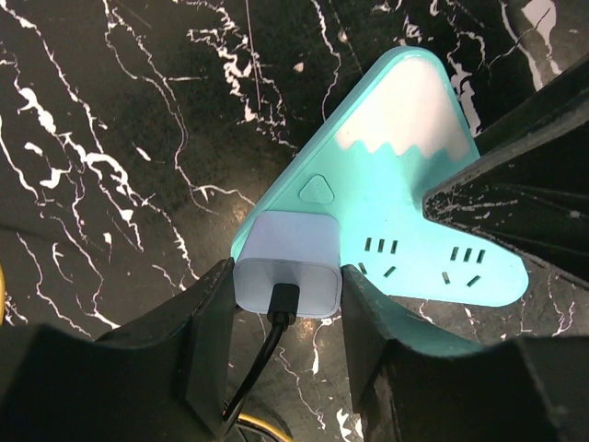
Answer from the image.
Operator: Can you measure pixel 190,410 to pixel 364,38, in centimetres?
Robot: 18.4
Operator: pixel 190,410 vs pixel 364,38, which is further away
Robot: pixel 364,38
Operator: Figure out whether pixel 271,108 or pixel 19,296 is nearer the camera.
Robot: pixel 271,108
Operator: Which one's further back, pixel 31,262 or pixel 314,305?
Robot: pixel 31,262
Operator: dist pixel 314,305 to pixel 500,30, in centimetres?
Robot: 16.5
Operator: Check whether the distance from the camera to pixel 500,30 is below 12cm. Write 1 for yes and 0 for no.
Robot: 0
